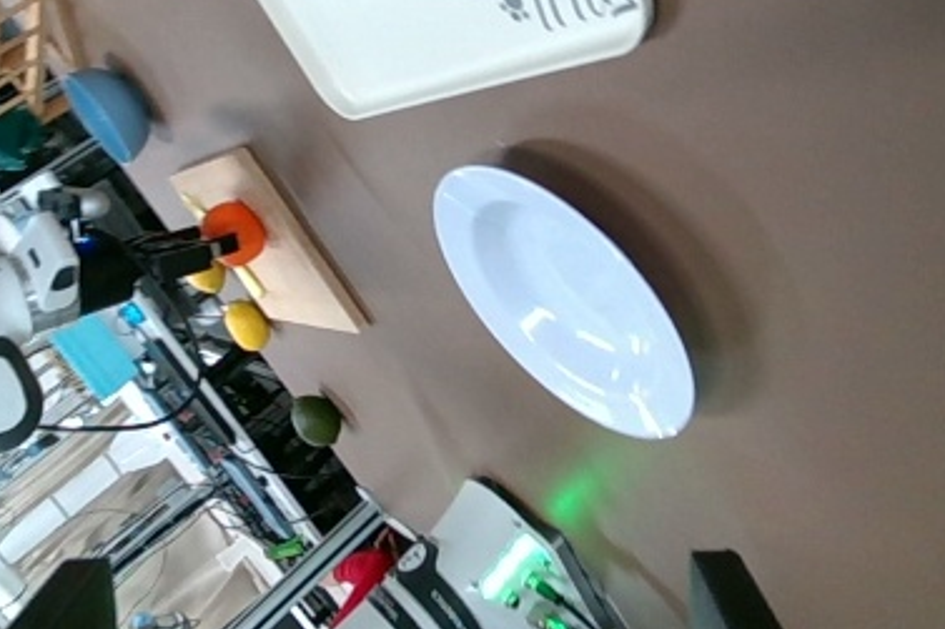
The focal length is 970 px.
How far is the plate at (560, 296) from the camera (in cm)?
61.3
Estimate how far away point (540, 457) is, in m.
0.928
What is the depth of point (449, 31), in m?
0.583
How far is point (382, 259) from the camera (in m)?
0.920
